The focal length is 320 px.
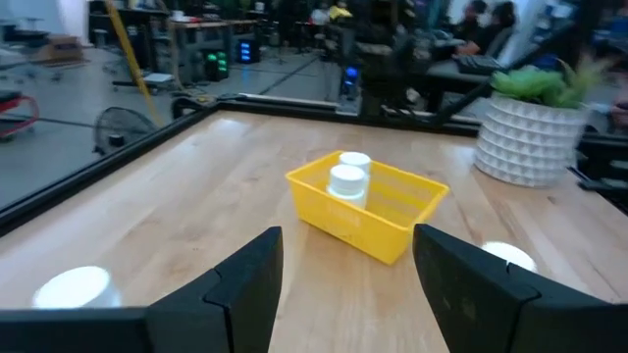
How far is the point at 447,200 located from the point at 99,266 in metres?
0.44

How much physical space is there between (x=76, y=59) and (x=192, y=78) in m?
1.86

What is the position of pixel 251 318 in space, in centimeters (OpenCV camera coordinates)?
(-1.5, 3.1, 7.2)

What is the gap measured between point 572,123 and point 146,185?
24.63 inches

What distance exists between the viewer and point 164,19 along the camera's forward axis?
138.82 inches

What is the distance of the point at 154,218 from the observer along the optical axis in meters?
0.38

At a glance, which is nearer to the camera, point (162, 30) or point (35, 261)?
point (35, 261)

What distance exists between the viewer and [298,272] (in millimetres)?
319

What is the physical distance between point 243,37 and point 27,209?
4115 millimetres

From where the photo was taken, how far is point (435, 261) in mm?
89

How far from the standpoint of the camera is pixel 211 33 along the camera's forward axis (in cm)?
375.1

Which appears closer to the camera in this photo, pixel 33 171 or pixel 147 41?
pixel 33 171

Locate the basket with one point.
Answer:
(393, 221)

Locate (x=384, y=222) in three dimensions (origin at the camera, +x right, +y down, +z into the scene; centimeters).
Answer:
(6.4, 4.0, 30.2)

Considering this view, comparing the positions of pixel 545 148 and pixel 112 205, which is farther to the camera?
pixel 545 148

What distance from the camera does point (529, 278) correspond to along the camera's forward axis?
6.6 cm

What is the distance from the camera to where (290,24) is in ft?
13.70

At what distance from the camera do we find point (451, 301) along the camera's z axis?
0.266 ft
